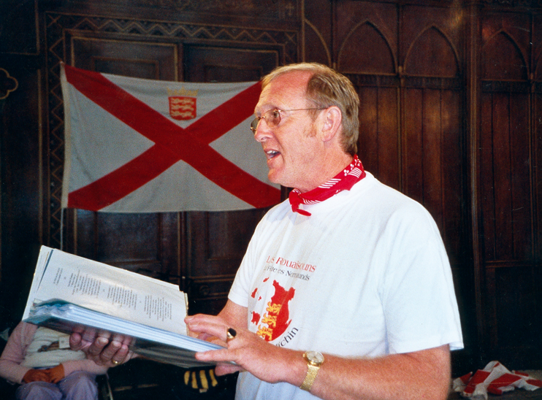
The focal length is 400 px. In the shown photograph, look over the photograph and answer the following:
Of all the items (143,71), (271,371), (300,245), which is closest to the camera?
(271,371)

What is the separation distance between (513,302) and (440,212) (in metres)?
1.10

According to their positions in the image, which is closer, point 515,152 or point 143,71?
point 143,71

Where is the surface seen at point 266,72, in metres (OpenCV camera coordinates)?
(-0.03, -1.07, 3.39)

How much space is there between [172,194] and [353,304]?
237 cm

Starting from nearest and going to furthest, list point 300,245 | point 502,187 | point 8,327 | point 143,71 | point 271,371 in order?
point 271,371 → point 300,245 → point 8,327 → point 143,71 → point 502,187

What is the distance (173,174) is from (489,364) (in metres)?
3.07

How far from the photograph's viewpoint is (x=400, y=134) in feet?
12.0

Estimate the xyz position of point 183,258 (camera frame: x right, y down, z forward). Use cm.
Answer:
(-71, 48, 329)

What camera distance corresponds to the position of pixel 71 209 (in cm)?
307

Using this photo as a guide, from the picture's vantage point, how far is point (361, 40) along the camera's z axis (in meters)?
3.57

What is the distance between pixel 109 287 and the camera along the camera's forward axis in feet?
3.04

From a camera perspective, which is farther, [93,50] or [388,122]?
[388,122]

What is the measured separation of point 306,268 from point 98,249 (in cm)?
250

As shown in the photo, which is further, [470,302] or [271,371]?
[470,302]

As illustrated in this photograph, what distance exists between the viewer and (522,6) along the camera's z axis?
3.76 metres

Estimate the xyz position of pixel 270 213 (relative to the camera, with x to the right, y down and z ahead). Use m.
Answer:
(0.00, 0.05, 1.38)

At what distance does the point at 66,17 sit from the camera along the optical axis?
3002 mm

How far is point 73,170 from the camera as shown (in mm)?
2904

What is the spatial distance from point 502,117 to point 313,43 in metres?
1.92

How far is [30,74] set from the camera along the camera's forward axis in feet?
9.73

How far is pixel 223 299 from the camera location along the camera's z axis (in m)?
3.37

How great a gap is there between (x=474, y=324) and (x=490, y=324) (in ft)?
0.63
